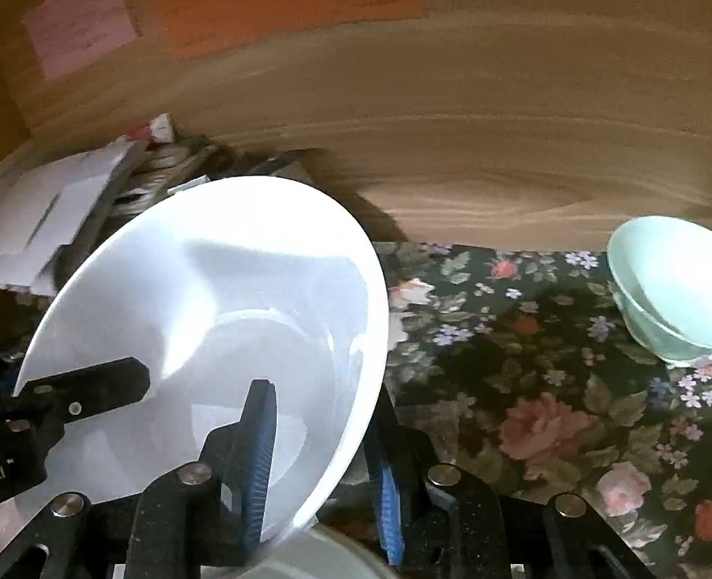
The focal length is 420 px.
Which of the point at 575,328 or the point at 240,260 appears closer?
the point at 240,260

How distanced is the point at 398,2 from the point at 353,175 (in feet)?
0.51

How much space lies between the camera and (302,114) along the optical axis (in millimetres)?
321

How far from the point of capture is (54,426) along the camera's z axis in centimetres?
10.2

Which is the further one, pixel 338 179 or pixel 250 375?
pixel 338 179

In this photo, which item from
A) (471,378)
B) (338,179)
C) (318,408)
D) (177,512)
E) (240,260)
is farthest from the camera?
(338,179)

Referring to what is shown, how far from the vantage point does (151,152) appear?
1.080 ft

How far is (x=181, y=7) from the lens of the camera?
262 mm

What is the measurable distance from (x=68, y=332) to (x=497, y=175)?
311 mm

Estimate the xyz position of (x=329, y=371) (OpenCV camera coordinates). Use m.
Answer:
(-0.009, 0.028, 0.141)

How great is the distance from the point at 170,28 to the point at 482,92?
256 mm

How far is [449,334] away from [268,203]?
19.8cm

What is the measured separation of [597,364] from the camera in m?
0.26

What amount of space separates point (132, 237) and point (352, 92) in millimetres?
213

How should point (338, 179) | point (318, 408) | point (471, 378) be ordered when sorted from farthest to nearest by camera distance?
point (338, 179)
point (471, 378)
point (318, 408)

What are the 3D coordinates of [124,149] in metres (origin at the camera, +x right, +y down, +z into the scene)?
(-0.187, -0.116, 0.293)

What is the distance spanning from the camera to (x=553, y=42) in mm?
230

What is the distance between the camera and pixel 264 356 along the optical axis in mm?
154

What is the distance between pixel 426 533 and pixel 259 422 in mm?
48

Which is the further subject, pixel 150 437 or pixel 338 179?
pixel 338 179

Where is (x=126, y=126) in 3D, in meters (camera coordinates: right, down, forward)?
(-0.229, -0.167, 0.358)

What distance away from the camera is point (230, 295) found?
168mm

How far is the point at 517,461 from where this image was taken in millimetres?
223
